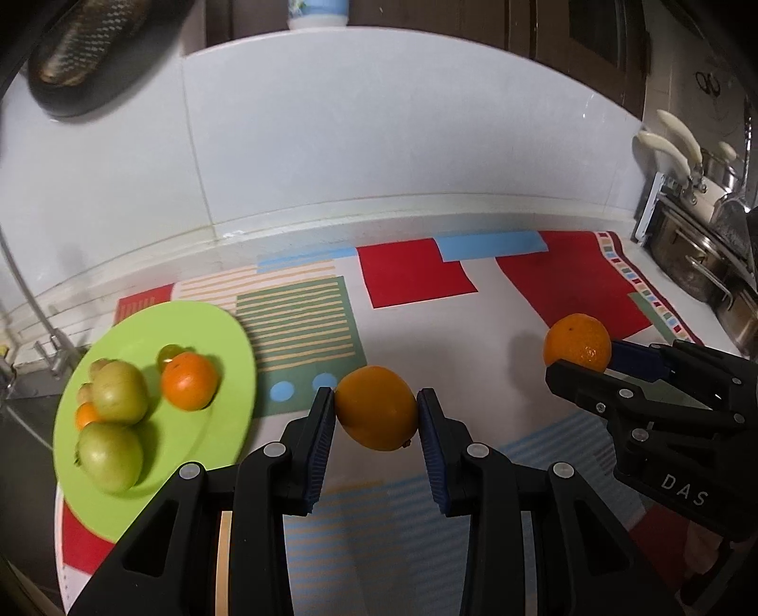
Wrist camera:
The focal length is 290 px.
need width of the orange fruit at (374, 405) 3.1 centimeters.
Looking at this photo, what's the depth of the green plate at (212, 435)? 15.3 centimeters.
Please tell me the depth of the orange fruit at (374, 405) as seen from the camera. 10.6 centimeters.
